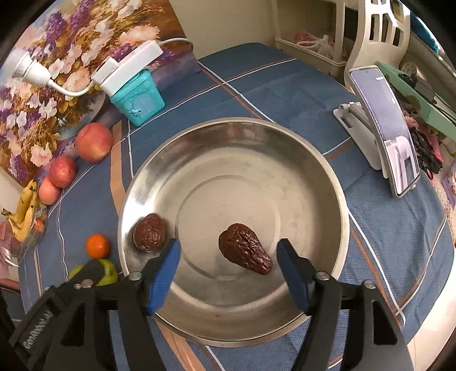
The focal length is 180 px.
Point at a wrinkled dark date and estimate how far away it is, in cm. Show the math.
Position in the image: (239, 245)
Edge pixels: (233, 263), (258, 240)
Size in the image = √((258 - 233)² + (263 - 240)²) = 34 px
True size ≈ 2.8 cm
Distance = focal length · true size / size in the image = 180 · 2.8 / 34 = 14.8 cm
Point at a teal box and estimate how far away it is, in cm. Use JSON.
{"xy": [140, 99], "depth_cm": 23.4}
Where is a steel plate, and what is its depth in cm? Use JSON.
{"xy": [222, 173], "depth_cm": 19.9}
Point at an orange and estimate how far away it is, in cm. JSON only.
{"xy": [97, 245], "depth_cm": 17.4}
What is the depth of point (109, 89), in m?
0.191
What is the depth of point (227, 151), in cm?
20.3
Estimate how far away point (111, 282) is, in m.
0.158
